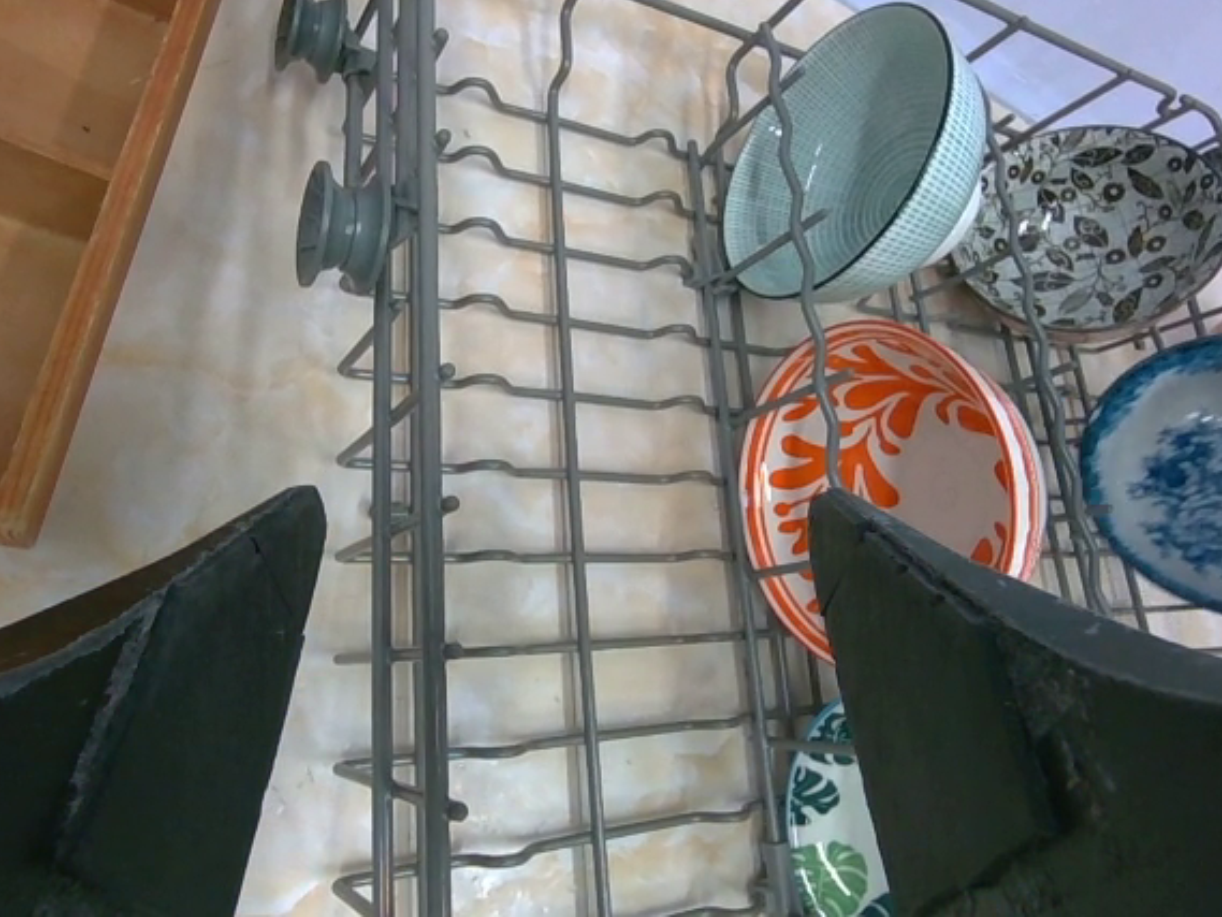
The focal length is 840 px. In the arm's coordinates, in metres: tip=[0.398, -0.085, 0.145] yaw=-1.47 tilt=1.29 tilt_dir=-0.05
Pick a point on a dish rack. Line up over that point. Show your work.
Dish rack: at (381, 209)
Where the gripper would land: (372, 603)
Offset right in the picture ~ -0.029 m
Offset up in the picture ~ 0.078 m
Picture right, in the arm's axes = (cos(yaw), sin(yaw)) = (cos(-1.47), sin(-1.47)) = (0.101, -0.995)
Picture up, in the arm's axes = (-sin(yaw), cos(yaw)) = (0.995, 0.101)
Move = offset right * picture right + offset up * picture up = -0.029 * (0.101, -0.995) + 0.078 * (0.995, 0.101) = (0.075, 0.037) m
Goal = tip + move = (0.398, -0.085) + (0.075, 0.037) = (0.473, -0.048) m
Length of the move = sqrt(0.075**2 + 0.037**2) = 0.084 m
Lined up already (within 0.02 m)? 0.084 >= 0.02, so no
